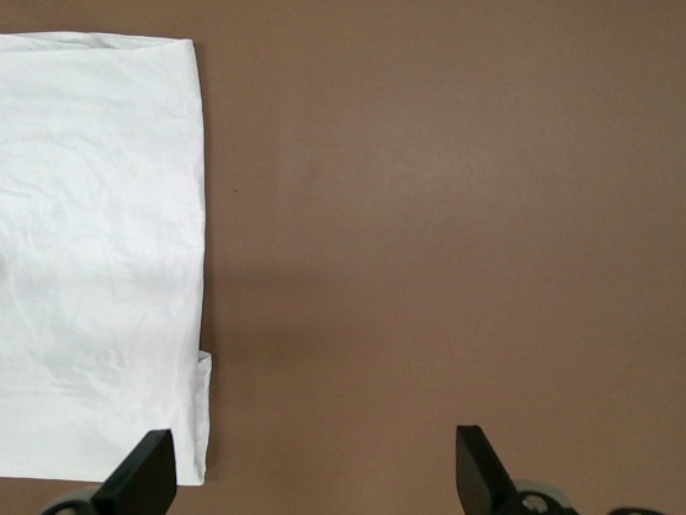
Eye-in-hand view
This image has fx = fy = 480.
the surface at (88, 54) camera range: 0.615 metres
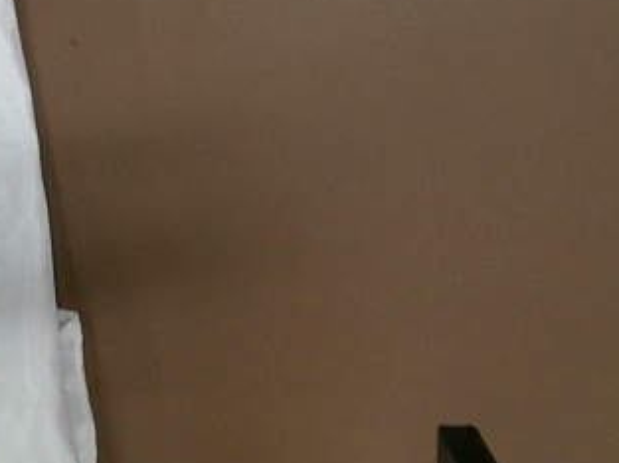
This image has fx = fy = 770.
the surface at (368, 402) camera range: 0.687 metres
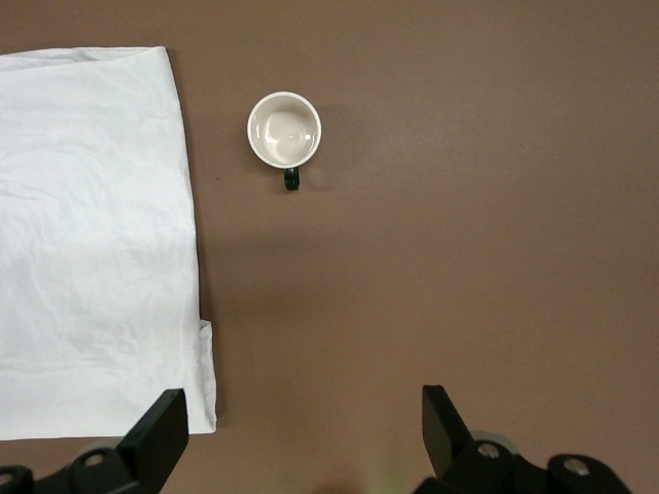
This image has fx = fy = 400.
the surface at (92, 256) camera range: 0.615 metres
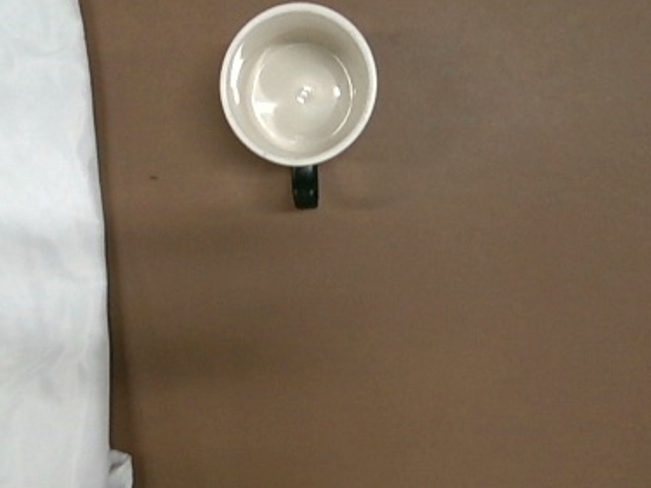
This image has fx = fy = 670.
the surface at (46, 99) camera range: 0.487 metres
